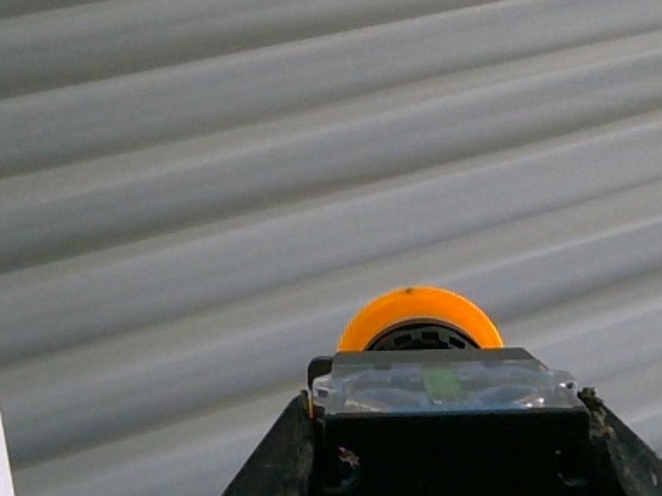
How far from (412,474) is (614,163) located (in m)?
1.129

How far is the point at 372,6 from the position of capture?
114.2 cm

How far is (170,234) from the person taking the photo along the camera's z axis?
1028mm

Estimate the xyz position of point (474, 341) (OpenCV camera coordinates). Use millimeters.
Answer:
(31, 20, 146)

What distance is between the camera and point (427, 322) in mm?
148

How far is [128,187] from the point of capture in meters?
1.026

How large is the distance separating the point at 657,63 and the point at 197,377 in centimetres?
91.5

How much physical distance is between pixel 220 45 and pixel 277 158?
209mm

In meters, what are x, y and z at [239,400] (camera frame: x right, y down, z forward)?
(-0.130, 0.217, 0.983)

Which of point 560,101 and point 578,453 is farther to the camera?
point 560,101

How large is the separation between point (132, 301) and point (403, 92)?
0.525 meters

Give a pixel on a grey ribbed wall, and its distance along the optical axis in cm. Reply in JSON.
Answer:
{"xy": [427, 61], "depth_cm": 112.3}

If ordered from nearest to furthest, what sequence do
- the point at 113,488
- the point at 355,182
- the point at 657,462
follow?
the point at 657,462 < the point at 113,488 < the point at 355,182

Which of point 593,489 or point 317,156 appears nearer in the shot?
point 593,489

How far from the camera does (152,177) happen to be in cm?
103.4

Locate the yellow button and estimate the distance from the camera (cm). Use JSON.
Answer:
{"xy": [471, 310], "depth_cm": 15.6}

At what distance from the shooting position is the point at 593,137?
111.8cm

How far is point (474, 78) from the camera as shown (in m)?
1.120

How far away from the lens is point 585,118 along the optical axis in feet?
3.712
